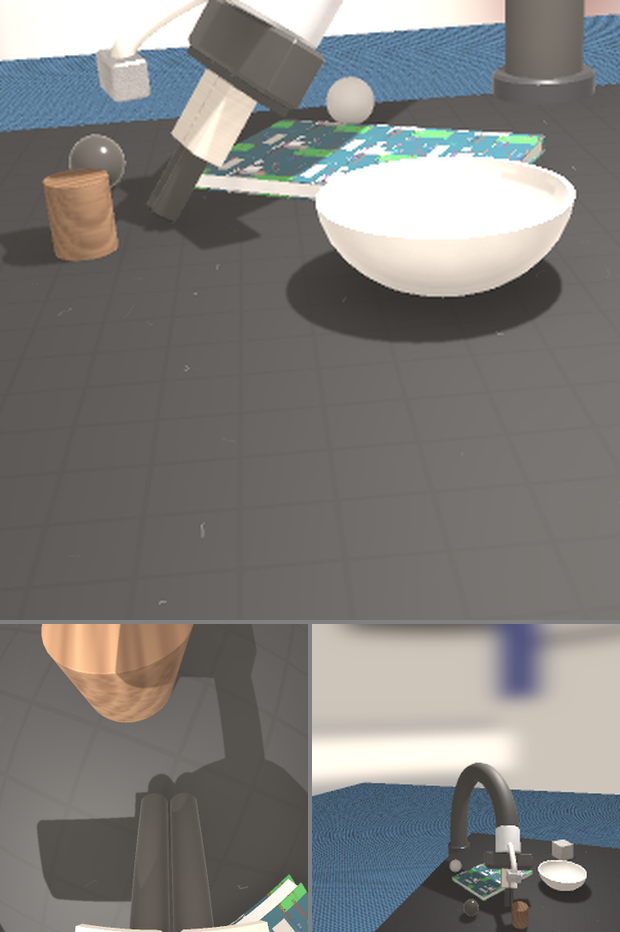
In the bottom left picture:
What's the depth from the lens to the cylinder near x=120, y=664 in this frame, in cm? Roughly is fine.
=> 4 cm from the camera.
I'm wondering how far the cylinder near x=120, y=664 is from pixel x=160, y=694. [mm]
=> They're about 28 mm apart.
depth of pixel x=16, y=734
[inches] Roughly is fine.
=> I'd estimate 3 in.
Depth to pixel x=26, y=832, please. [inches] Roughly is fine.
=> Pixel x=26, y=832 sits about 3 in away.
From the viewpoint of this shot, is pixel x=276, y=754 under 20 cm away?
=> yes
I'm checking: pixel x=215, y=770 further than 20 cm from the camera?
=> no
